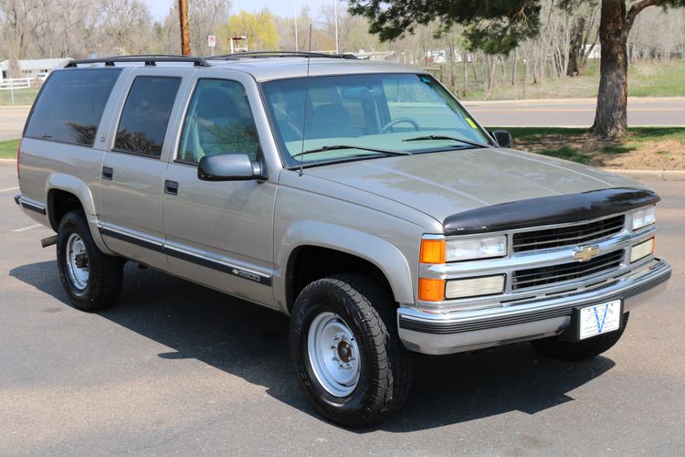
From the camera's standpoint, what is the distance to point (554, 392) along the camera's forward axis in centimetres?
518

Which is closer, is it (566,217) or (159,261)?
(566,217)

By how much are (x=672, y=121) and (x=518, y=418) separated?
20.8 metres

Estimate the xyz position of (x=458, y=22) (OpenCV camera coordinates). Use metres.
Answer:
(2.17, -3.86, 16.92)

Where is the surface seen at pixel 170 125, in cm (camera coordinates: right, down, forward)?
(-113, -67, 592)

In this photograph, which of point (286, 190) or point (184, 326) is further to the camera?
point (184, 326)

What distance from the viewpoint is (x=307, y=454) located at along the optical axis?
174 inches

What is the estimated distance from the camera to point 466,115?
6.20m

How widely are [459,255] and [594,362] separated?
1883mm

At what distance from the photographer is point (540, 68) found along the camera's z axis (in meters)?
45.7

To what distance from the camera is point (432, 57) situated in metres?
42.6

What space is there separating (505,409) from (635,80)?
140 ft

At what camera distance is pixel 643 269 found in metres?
5.04

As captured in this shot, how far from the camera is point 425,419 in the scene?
15.8 feet

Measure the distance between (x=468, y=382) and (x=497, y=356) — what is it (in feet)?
1.75

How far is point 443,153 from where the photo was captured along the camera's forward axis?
552 cm

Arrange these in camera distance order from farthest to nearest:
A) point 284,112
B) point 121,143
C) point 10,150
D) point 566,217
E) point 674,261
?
point 10,150 → point 674,261 → point 121,143 → point 284,112 → point 566,217

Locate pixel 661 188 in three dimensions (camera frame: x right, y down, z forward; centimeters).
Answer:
(453, -56, 1280)

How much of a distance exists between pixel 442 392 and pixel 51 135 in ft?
13.2

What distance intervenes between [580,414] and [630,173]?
31.8 ft

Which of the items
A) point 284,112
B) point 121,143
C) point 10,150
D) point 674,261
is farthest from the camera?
point 10,150

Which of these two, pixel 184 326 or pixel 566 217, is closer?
pixel 566 217

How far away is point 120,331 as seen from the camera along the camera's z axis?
6.64 m
